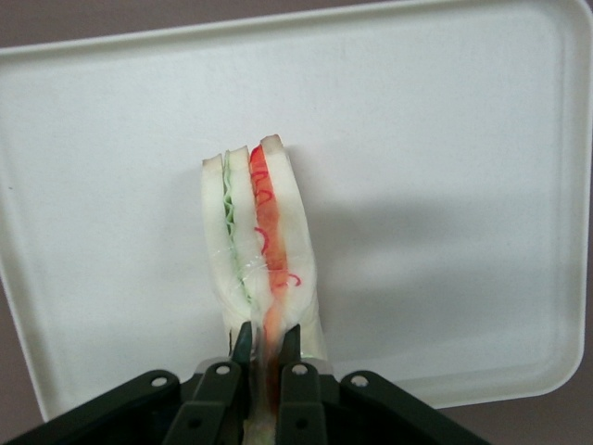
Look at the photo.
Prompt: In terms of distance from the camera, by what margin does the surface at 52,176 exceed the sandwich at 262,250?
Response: Approx. 66 millimetres

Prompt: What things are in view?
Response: A sandwich in clear wrap, a white tray, a black gripper and a brownish-grey surface.

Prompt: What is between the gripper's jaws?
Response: The lower end of a sandwich.

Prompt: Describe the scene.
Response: A black two-jaw gripper reaches in from the bottom and holds a wedge of white-bread sandwich with green and orange-red fillings. Behind it is a pale, rounded-corner tray with nothing else on it. The tray rests on a brownish-grey surface, and soft shadows fall across its right side.

